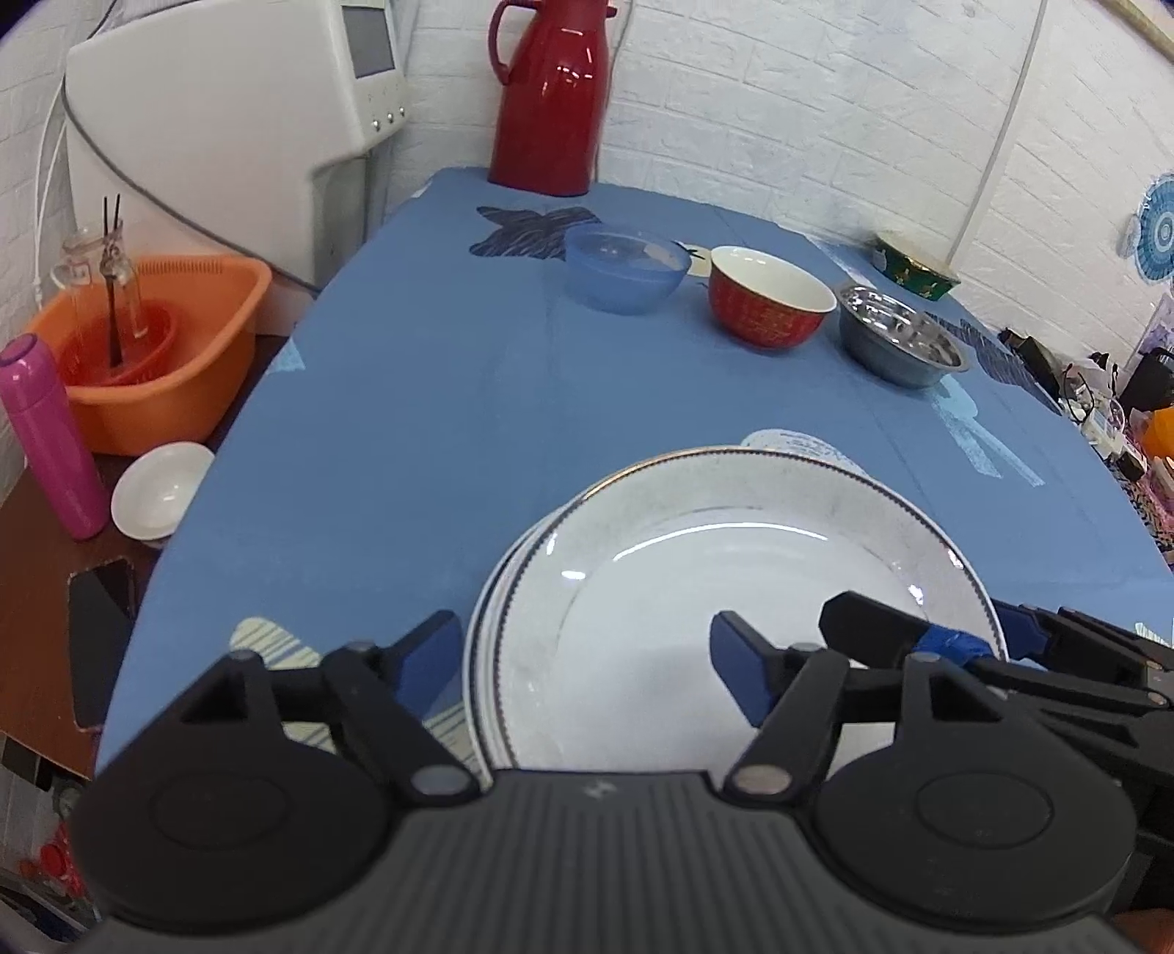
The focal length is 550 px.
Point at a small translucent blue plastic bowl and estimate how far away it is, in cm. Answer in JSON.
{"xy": [621, 269], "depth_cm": 36.3}
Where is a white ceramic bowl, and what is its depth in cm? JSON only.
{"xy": [156, 488], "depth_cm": 36.2}
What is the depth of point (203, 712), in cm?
6.7
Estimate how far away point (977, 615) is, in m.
0.155
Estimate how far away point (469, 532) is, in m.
0.229
